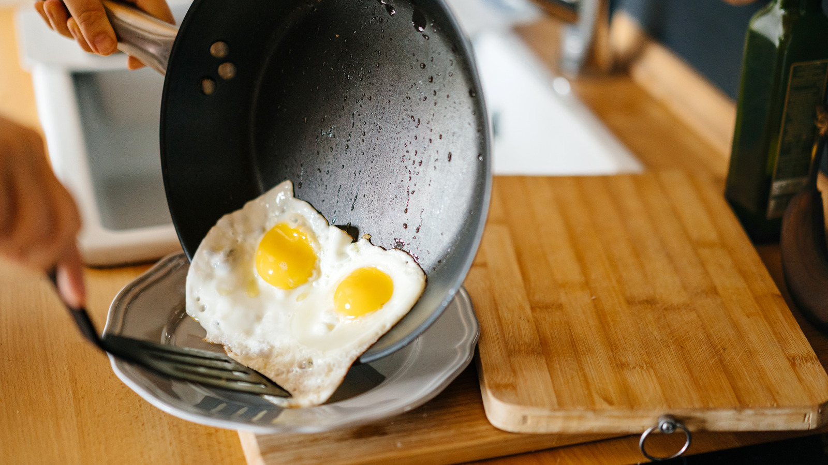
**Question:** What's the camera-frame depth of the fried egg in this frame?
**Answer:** Roughly 57.9 cm

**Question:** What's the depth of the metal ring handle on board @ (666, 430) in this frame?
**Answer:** Roughly 52.5 cm

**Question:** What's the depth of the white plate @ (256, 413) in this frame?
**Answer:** Roughly 50.7 cm

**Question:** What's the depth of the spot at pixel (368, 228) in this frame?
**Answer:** Roughly 57.8 cm

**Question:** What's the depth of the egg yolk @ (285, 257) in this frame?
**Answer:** Roughly 58.1 cm

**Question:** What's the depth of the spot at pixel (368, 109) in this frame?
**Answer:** Roughly 57.4 cm

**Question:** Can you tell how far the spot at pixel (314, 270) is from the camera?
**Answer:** Roughly 58.5 cm

